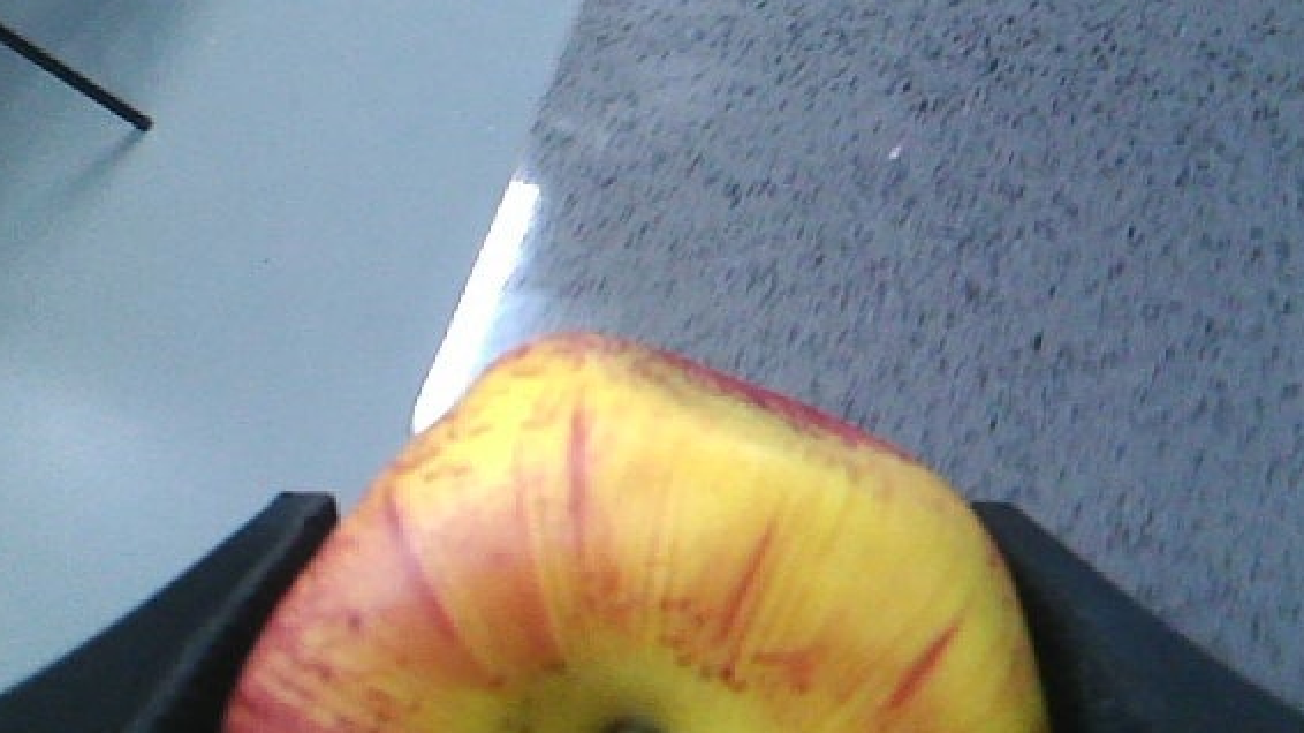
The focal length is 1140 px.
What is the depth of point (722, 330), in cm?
29.1
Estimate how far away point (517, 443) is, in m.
0.094
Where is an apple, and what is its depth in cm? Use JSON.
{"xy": [646, 625], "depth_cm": 8.2}
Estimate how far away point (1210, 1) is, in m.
0.302
